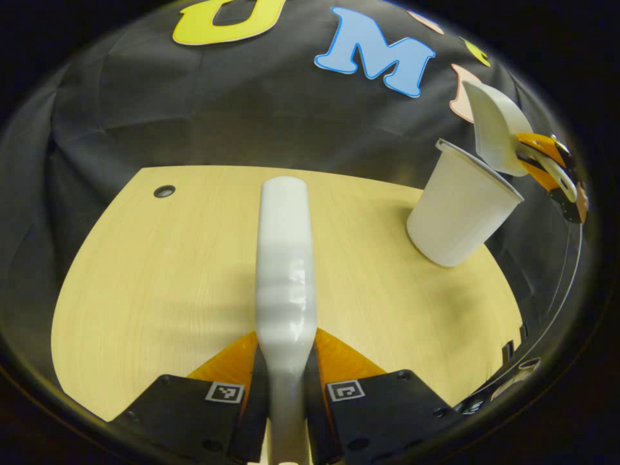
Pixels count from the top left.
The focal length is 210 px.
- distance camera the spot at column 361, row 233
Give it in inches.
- Roughly 17.4 in from the viewpoint.
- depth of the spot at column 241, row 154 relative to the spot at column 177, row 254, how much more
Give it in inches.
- The gap is 9.4 in.
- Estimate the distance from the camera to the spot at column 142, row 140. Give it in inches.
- About 15.7 in.
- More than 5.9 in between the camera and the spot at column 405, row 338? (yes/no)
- yes
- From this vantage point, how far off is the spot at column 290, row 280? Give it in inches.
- I'd say 4.5 in.
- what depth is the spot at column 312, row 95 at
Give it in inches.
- Its depth is about 17.1 in.
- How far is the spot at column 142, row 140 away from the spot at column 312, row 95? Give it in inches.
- Estimated: 20.1 in.
